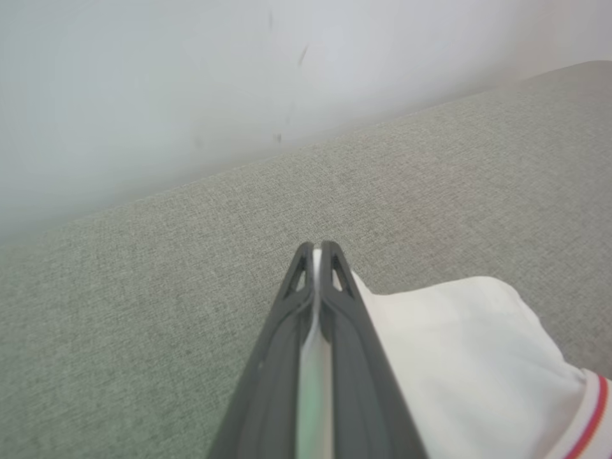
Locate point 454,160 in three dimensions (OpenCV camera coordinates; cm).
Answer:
(11.1, -5.1, 23.1)

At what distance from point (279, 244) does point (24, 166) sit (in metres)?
0.240

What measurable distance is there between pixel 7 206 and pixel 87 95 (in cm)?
12.5

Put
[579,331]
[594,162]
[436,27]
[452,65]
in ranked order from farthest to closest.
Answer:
[452,65]
[436,27]
[594,162]
[579,331]

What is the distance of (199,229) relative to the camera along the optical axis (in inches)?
6.86

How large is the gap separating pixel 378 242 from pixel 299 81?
23.2 cm

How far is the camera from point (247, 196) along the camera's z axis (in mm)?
194

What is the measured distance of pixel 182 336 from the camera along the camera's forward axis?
131 mm

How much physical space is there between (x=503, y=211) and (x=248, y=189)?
17.0cm

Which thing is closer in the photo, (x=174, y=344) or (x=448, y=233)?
(x=174, y=344)

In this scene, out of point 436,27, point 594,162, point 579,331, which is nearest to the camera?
point 579,331

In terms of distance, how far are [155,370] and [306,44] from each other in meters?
0.305

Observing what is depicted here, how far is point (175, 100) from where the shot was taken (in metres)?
0.279

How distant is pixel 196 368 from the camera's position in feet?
0.402

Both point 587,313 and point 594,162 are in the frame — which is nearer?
point 587,313

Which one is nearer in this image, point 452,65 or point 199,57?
point 199,57

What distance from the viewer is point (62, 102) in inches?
9.30

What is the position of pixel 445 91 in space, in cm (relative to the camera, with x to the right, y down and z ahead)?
(20.4, -20.2, 45.2)

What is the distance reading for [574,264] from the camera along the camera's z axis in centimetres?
18.0

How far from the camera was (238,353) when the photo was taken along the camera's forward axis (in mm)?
126

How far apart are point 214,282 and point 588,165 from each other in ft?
1.034

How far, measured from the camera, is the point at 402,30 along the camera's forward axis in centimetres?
34.9

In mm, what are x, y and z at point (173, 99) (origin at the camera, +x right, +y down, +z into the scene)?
(-117, -115, 278)
